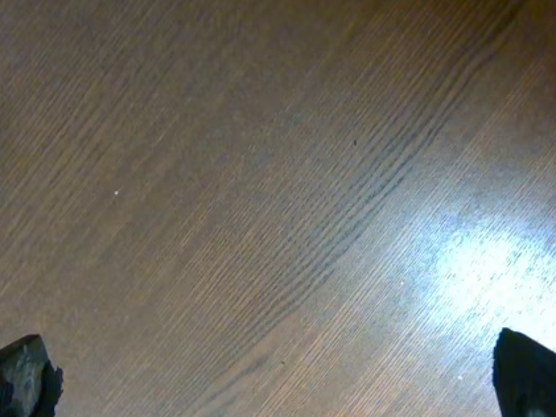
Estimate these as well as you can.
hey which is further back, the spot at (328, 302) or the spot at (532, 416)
the spot at (328, 302)
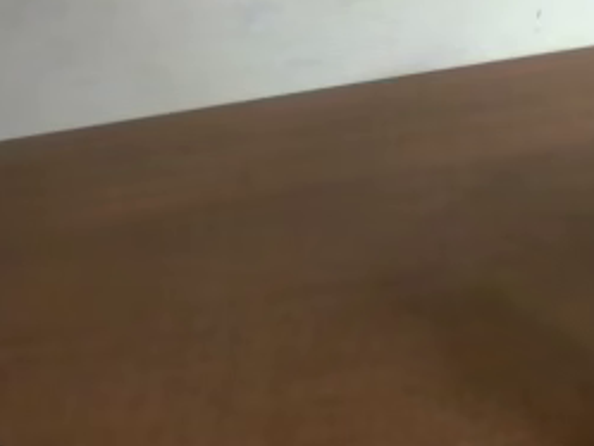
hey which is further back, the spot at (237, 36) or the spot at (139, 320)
the spot at (237, 36)
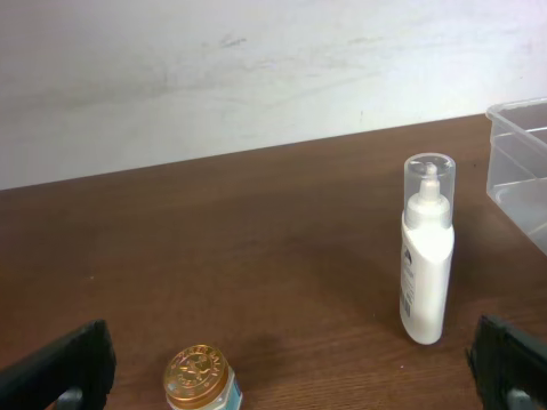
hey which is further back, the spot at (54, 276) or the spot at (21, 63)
the spot at (21, 63)
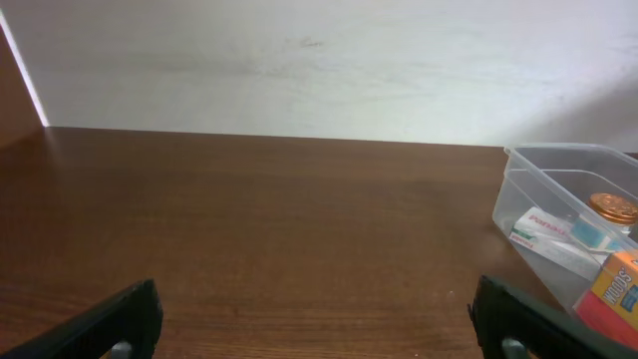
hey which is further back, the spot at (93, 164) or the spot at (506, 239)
the spot at (93, 164)
